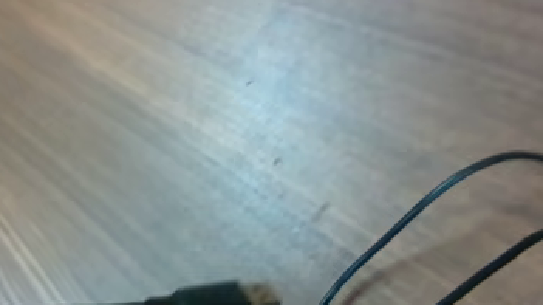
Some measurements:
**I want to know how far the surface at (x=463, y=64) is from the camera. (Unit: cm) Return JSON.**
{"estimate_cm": 26.8}

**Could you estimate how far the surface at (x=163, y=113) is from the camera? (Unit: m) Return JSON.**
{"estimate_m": 0.333}

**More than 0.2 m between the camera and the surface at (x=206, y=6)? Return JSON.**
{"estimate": true}

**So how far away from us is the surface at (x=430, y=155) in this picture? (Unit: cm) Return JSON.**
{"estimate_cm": 25.7}

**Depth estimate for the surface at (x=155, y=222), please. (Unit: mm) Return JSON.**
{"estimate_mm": 305}

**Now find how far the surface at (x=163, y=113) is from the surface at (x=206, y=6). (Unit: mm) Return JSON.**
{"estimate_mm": 82}

